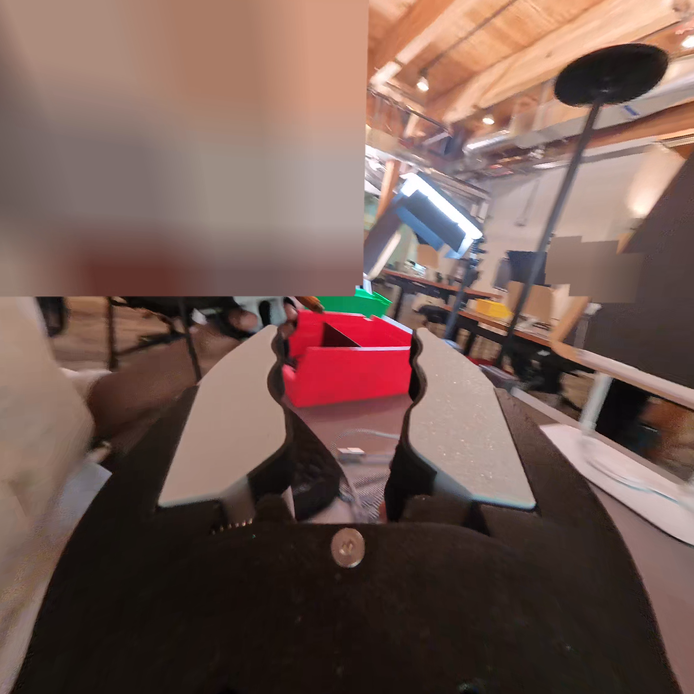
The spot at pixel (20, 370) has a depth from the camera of 186 mm.
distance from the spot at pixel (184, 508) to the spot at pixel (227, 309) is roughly 219 mm
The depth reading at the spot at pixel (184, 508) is 59 mm.
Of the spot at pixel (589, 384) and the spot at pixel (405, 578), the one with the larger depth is the spot at pixel (589, 384).
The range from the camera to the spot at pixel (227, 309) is 255 mm.
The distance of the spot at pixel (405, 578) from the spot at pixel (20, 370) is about 260 mm.
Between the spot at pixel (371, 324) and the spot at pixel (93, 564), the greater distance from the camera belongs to the spot at pixel (371, 324).
